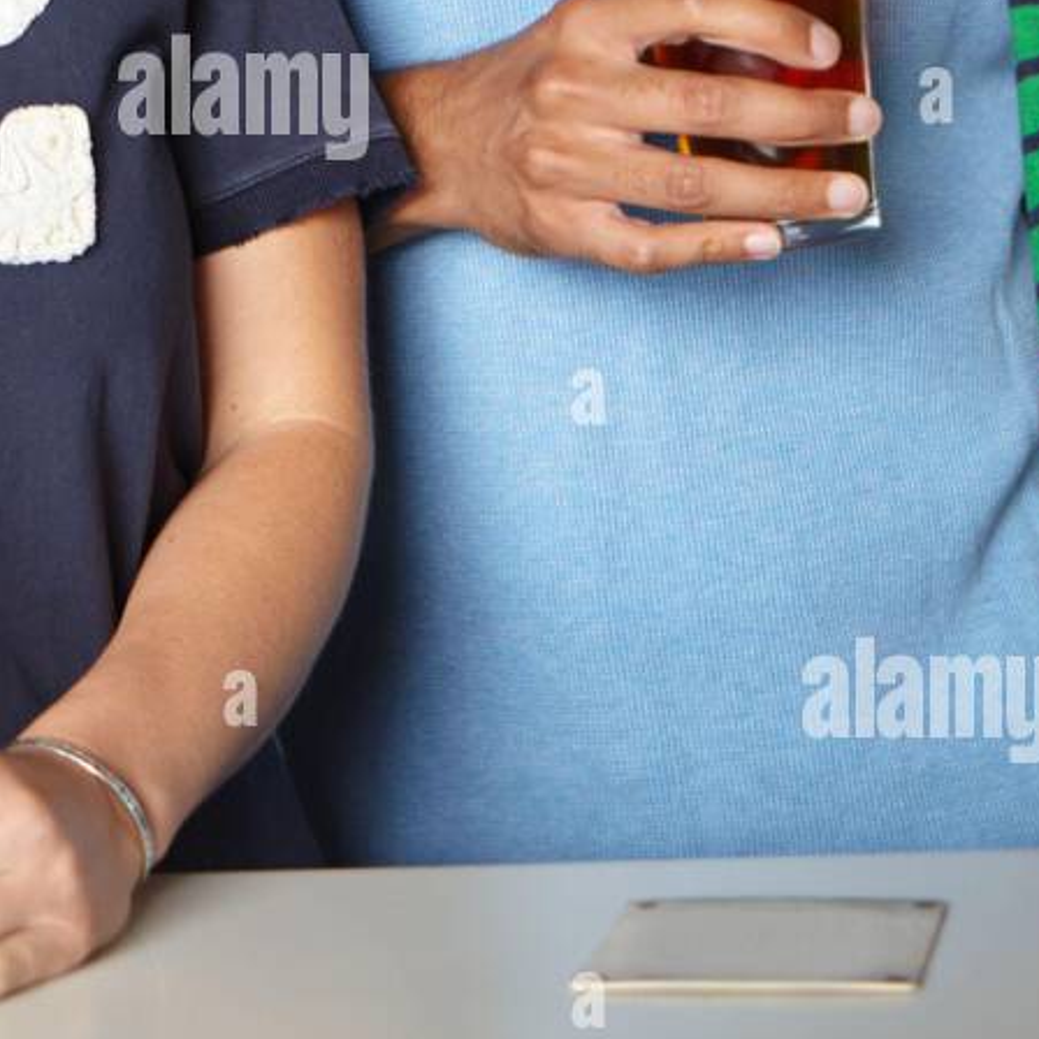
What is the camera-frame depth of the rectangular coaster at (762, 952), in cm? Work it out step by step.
Opposite edges: (598, 947), (938, 945)
Real size across the line of sight ~ 11.5 cm
Size in pixels = sqrt((938 - 598)**2 + (947 - 945)**2) = 340 px
Focal length ~ 2940 px
Depth = focal length * real size / size in pixels = 2940 * 11.5 / 340 = 99.4 cm
